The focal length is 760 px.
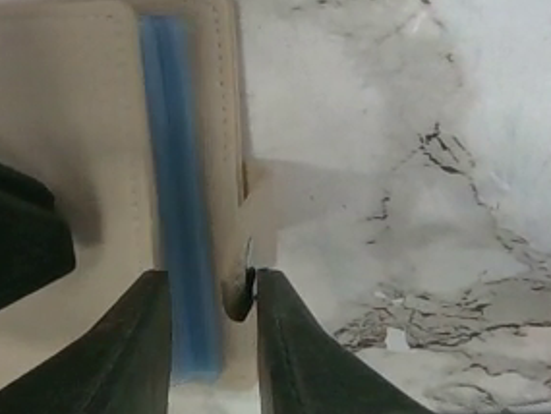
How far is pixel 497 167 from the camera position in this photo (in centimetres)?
17.5

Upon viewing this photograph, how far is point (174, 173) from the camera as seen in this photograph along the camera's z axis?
0.580ft

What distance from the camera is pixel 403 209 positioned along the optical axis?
0.183m

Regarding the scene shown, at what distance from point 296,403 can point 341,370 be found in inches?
0.45

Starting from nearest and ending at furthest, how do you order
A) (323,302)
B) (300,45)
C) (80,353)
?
(80,353) → (300,45) → (323,302)

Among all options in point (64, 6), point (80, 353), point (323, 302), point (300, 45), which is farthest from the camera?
point (323, 302)

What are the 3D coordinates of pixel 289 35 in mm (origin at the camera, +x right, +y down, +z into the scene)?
(3, -39, 174)

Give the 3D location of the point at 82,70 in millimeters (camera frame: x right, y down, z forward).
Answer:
(-40, -28, 155)

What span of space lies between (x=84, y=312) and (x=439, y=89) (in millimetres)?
96

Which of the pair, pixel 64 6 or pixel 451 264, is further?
pixel 451 264

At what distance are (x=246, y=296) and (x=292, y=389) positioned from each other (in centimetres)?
10.1

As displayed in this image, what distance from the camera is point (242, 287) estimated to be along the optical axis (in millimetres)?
187

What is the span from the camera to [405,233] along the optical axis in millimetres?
185

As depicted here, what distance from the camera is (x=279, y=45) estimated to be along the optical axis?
0.175 meters

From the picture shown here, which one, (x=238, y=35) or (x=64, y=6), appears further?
(x=238, y=35)

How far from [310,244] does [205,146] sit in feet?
0.120

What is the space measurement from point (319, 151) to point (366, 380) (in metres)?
0.097

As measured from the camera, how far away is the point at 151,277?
0.456 ft

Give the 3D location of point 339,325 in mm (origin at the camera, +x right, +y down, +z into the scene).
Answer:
(16, 31, 197)

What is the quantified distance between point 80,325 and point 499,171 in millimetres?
104

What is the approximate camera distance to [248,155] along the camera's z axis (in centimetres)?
18.6

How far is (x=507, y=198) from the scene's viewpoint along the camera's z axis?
0.581ft
